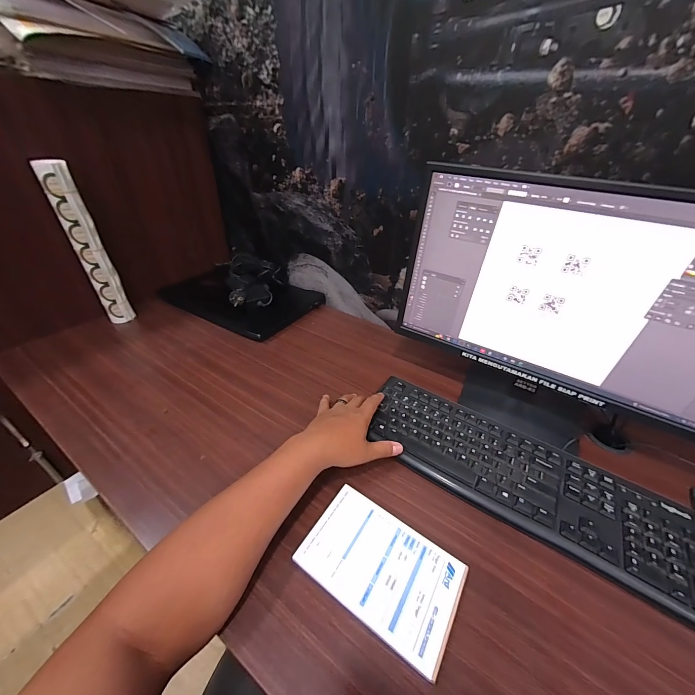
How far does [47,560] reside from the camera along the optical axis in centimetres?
95.4

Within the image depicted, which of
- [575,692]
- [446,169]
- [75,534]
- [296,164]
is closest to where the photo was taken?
[575,692]

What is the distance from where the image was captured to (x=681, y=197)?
0.321m

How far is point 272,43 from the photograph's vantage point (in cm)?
59.3

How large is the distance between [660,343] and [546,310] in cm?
13.3

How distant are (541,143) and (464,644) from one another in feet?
2.107

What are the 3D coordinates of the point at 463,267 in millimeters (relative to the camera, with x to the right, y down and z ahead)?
(184, -128, 473)

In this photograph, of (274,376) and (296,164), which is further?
(296,164)

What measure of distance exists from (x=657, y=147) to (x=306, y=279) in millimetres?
705

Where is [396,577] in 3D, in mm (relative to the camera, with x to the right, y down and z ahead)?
(54, 250, 323)

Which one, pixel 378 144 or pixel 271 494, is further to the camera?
pixel 378 144

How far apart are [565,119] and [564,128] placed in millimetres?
12

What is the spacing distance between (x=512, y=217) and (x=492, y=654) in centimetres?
49.4

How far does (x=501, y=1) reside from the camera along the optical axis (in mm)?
405

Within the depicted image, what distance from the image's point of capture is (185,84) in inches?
28.71

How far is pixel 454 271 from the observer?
1.586 ft

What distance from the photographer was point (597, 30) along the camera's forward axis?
14.76 inches

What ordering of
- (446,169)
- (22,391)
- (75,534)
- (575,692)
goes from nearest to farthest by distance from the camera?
(575,692)
(446,169)
(22,391)
(75,534)

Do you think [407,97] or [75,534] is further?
[75,534]

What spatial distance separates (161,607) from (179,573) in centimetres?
2.4

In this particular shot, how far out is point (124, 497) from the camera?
0.386 meters

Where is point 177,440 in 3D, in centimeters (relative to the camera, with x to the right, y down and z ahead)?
(-26.5, 14.5, 46.2)

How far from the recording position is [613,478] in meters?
0.416
